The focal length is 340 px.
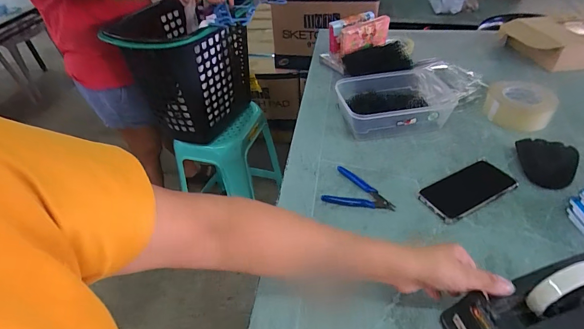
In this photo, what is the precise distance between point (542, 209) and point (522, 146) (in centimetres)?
14.5

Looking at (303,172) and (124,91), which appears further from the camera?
(124,91)

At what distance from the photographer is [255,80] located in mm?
1899

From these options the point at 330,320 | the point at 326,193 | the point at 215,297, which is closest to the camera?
the point at 330,320

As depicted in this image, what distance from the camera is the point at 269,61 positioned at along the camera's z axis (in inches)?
75.69

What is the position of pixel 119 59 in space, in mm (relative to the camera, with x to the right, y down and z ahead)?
(-560, -340, 1098)

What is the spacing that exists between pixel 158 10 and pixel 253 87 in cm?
75.7

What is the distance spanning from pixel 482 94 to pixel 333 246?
726mm

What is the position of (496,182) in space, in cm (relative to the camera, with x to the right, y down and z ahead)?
(36.4, 3.2, 59.5)

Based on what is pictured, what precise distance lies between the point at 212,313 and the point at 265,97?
1.176 m

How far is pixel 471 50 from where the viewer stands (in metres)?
1.127

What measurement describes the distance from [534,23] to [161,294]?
1.615m

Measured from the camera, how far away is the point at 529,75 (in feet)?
3.022

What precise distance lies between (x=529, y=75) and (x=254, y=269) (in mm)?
975

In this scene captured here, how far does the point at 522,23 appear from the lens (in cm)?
105.0

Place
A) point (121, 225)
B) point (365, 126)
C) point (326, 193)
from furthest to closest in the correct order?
point (365, 126)
point (326, 193)
point (121, 225)

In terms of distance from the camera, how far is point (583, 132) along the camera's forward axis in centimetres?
74.2

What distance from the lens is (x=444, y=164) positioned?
66.0 cm

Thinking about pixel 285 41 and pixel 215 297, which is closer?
pixel 215 297

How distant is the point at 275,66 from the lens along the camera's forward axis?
190.8 centimetres

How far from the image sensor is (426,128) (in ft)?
2.437

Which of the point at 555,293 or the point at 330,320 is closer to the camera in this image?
the point at 555,293

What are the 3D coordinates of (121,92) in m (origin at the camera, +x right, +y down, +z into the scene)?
(-0.580, -0.244, 1.155)
